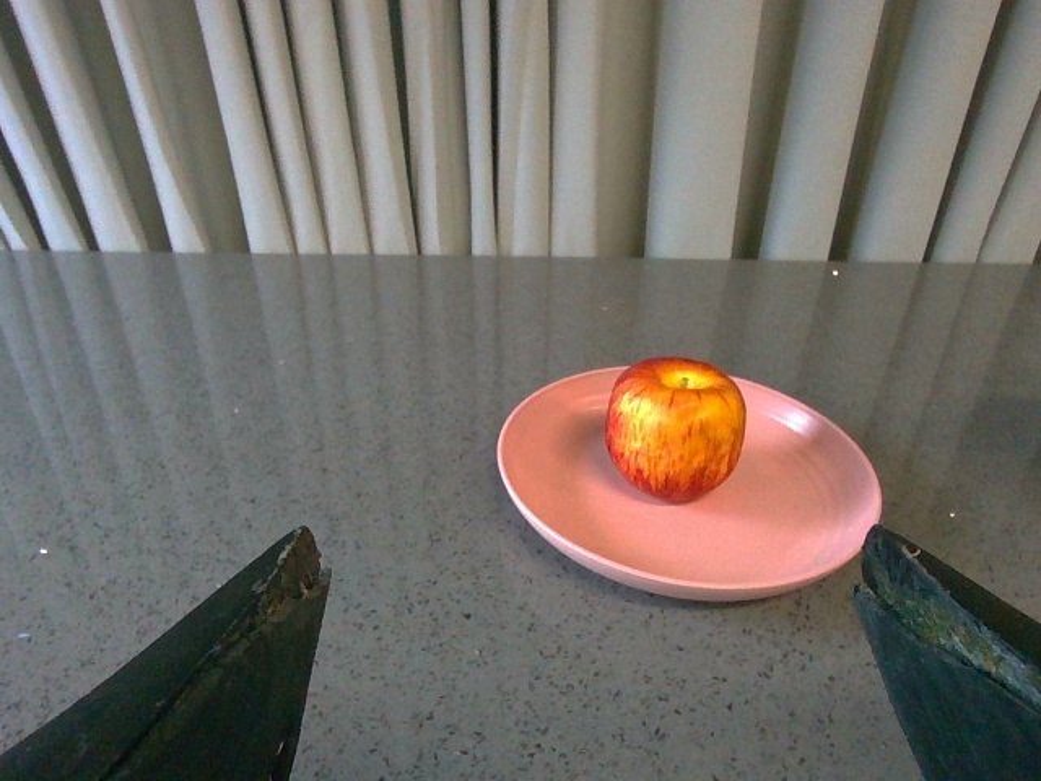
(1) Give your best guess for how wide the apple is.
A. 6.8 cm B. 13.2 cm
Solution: A
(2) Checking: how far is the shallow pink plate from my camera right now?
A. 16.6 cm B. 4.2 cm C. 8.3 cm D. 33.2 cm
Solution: D
